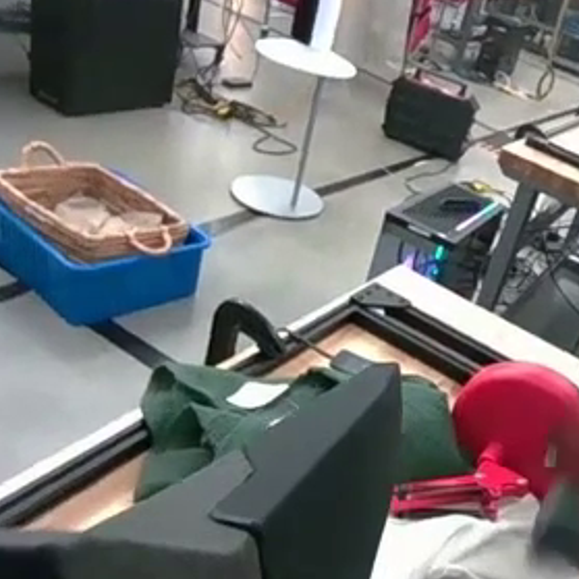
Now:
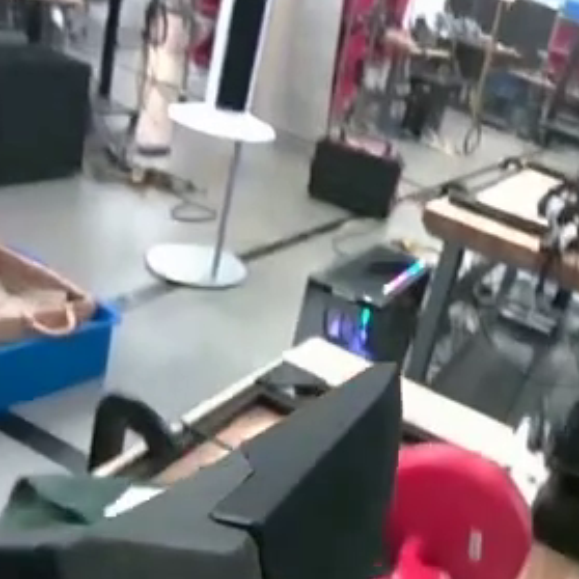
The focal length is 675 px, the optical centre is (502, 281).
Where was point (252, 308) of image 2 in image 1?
[329, 239]
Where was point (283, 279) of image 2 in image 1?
[359, 213]
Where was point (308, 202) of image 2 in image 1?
[382, 140]
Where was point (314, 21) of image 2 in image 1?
out of view
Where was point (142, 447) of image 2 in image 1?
[254, 349]
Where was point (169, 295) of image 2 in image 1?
[252, 224]
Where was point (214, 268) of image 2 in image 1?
[293, 200]
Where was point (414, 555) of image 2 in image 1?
[495, 457]
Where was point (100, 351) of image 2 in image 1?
[192, 272]
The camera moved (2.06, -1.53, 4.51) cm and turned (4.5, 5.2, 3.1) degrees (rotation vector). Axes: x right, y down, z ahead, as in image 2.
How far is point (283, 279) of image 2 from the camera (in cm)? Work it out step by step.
Same point in image 1: (359, 213)
Lens distortion: small
Without the rotation = (359, 213) rotated by (-4.5, -5.2, -3.1) degrees = (292, 275)
Shift in x = 292 - 283 = 9 px, too small to triangulate
Depth by eye ≈ 305.6 cm
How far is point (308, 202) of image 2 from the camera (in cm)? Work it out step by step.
Same point in image 1: (382, 140)
Lens distortion: small
Without the rotation = (382, 140) rotated by (-4.5, -5.2, -3.1) degrees = (313, 201)
Shift in x = 313 - 308 = 5 px, too small to triangulate
Depth by eye ≈ 403.0 cm
